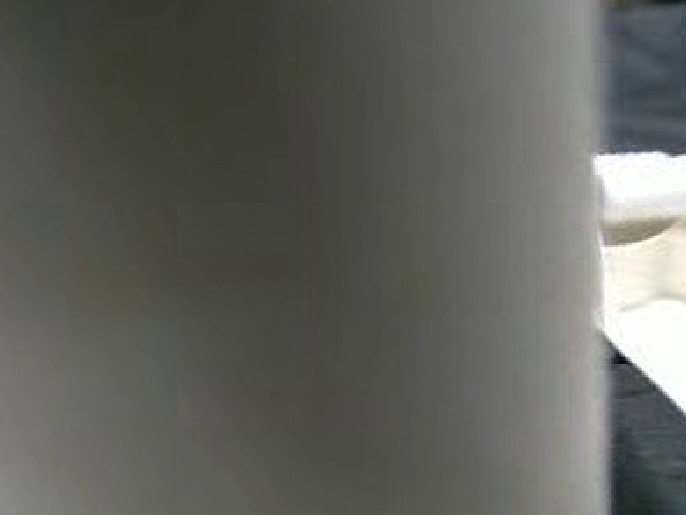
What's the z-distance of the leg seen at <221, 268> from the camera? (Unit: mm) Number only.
46
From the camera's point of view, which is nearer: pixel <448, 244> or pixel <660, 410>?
pixel <448, 244>
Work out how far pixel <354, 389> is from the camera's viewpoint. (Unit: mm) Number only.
51
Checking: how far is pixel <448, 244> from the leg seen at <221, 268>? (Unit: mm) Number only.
16
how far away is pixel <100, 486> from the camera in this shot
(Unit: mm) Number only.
53
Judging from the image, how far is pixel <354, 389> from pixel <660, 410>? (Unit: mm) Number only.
38
